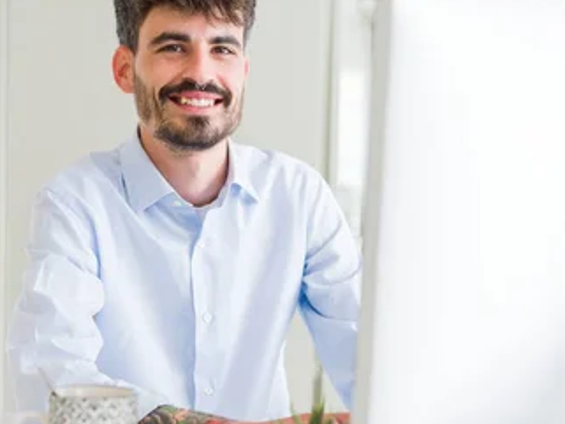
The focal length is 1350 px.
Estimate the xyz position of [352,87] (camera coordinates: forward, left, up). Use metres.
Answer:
(3.06, -0.16, 0.28)

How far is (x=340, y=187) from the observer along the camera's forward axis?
3027mm

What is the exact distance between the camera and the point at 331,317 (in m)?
2.14

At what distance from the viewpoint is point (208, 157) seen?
215 centimetres

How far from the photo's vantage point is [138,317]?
2.03m

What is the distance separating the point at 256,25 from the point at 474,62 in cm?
197

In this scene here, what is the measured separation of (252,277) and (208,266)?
0.08 meters

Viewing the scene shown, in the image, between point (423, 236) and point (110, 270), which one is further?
point (110, 270)

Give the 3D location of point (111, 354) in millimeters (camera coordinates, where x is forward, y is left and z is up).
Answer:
(2022, 257, -214)

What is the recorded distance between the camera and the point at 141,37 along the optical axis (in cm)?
217

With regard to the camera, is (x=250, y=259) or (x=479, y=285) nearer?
(x=479, y=285)

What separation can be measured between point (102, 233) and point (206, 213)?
17 centimetres

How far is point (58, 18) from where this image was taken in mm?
3084

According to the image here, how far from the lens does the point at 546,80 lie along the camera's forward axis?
1.12 meters

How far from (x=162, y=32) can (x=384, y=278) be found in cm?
115

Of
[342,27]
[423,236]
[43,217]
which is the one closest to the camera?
[423,236]

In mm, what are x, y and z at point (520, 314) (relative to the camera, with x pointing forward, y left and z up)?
(1135, -199, -86)

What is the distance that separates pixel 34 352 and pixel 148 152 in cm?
53

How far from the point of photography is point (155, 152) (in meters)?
2.15

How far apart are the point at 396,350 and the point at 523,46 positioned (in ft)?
0.88

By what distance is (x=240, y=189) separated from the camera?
2149 millimetres

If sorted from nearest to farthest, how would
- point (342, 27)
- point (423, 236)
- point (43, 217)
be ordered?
point (423, 236)
point (43, 217)
point (342, 27)

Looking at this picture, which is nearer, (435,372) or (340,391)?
(435,372)
